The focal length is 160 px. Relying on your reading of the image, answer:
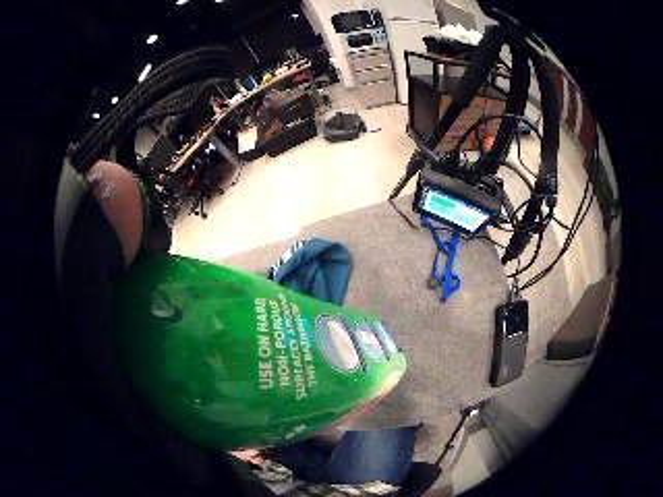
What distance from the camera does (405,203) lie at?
0.295 m

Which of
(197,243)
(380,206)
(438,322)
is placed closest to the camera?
(438,322)

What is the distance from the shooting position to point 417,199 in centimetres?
24.5

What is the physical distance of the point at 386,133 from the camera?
3.717 feet

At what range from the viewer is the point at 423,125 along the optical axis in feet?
2.754

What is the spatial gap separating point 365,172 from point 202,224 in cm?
202.1

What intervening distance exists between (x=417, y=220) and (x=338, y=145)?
125.1 cm

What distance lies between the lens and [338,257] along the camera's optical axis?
0.906 ft

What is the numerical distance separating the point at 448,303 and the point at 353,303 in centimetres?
16.2

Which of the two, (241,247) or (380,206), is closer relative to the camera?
(380,206)

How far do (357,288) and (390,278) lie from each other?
6.0cm

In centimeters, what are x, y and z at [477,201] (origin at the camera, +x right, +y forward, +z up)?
(18.7, 15.7, 5.0)

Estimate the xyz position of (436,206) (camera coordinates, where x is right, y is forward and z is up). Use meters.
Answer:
(0.162, 0.224, 0.055)

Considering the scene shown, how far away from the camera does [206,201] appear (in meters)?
1.772

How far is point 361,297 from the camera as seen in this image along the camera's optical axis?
0.850 ft

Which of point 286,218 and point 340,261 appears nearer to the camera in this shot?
point 340,261

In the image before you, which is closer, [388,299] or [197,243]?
[388,299]

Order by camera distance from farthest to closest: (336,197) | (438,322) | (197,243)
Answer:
1. (197,243)
2. (336,197)
3. (438,322)

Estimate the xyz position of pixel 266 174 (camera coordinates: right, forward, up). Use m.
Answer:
(-0.698, 1.407, 0.645)

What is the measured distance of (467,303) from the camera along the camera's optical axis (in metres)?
0.196

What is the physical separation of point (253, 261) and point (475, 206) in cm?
45.4

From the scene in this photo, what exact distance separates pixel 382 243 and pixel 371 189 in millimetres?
786

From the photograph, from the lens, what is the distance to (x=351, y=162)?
3.682 ft
